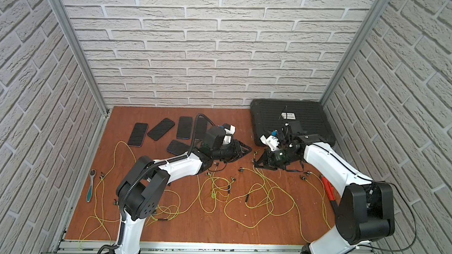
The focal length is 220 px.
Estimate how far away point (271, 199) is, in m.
0.914
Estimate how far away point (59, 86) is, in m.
0.863
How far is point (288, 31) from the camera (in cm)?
92.8
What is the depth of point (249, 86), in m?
1.156
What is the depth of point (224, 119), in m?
1.206
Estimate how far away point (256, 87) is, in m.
1.160
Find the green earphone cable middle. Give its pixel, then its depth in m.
(214, 188), 0.930 m
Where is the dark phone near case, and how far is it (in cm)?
(201, 123), 118.6 cm
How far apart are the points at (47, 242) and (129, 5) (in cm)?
93.5
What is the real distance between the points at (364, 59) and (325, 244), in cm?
76.6
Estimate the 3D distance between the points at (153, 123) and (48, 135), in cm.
48.8
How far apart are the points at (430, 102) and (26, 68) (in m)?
1.218
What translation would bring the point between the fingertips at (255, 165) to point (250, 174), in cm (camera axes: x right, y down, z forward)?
0.9, 5.7, 11.3
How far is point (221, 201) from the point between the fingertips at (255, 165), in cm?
20.1
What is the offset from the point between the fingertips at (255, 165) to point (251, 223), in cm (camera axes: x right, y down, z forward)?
-1.7, 22.2, -1.4
